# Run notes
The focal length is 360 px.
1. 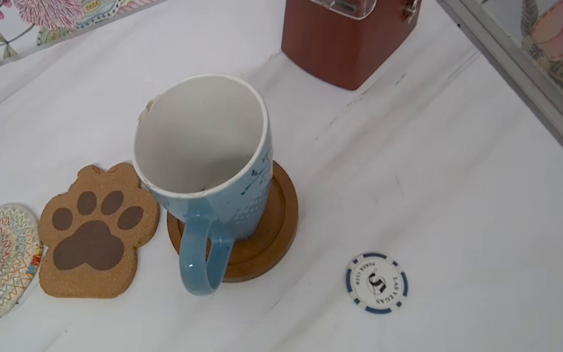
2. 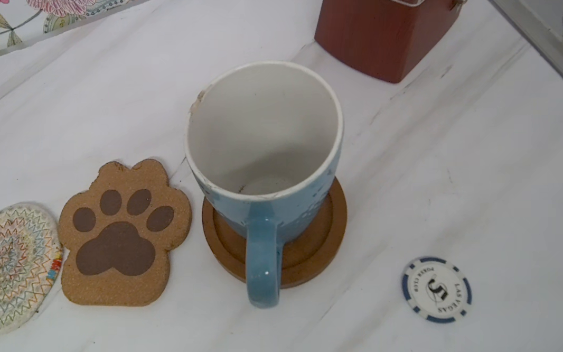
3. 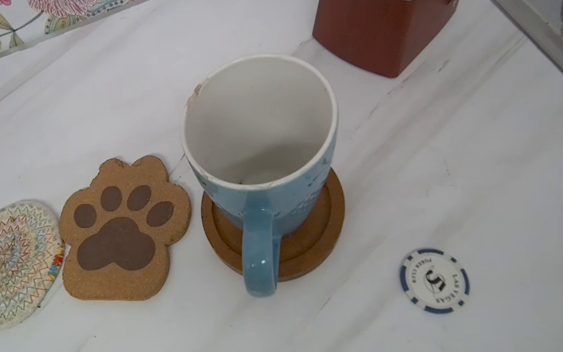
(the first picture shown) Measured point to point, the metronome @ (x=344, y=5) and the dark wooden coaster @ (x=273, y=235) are 181 mm apart.
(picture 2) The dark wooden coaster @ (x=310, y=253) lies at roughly 259 mm from the camera.
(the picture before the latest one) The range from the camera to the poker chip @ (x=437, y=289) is 254 mm.
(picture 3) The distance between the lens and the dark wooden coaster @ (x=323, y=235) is 262 mm.
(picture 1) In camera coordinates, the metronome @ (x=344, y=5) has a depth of 305 mm.
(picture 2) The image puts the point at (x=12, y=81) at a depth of 366 mm.
